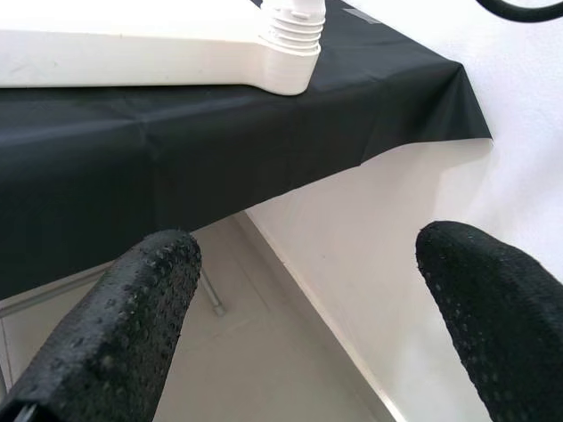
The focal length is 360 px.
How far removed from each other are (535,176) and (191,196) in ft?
1.308

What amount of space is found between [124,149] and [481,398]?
219mm

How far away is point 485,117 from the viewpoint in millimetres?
447

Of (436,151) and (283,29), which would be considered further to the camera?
(436,151)

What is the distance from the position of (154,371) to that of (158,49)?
225 mm

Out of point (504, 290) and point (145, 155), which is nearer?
point (504, 290)

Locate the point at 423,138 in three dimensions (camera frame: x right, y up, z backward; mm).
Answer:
(193, 99, -491)

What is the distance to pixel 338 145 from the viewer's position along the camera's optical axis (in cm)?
38.0

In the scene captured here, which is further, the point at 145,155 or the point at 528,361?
the point at 145,155

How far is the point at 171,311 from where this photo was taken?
0.264ft

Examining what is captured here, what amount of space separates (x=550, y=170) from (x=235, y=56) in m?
0.379

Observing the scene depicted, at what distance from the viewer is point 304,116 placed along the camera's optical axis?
1.056 feet

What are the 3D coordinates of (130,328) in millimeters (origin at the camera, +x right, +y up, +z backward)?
(-26, -20, -62)

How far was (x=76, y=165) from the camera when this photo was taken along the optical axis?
0.690ft

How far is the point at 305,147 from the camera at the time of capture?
0.347 m

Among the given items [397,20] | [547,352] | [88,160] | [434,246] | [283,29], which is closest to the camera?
[547,352]

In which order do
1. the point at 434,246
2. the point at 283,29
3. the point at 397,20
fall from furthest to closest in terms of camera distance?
the point at 397,20 > the point at 283,29 > the point at 434,246

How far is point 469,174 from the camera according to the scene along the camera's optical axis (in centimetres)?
48.0

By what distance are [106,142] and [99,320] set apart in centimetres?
18.5

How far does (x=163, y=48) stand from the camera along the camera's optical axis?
24.1 cm

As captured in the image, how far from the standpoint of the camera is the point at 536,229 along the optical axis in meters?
0.439

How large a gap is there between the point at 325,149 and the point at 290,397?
655 millimetres

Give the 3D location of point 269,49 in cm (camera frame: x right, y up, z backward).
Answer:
(-0.9, 11.9, -26.7)
